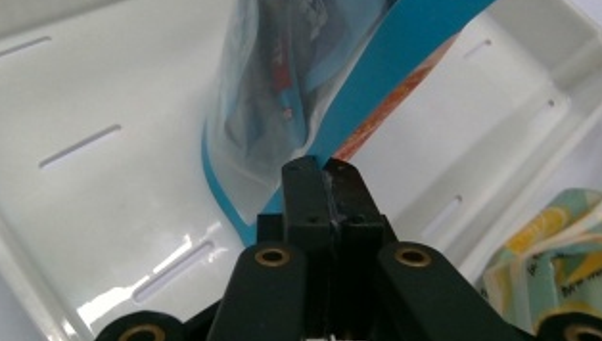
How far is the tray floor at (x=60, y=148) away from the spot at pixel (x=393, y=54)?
14.1 cm

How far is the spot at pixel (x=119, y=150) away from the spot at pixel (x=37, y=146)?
3.1 cm

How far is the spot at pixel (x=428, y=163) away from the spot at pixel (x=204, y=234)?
12.1 cm

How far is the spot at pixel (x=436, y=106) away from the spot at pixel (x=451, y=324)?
19.9 cm

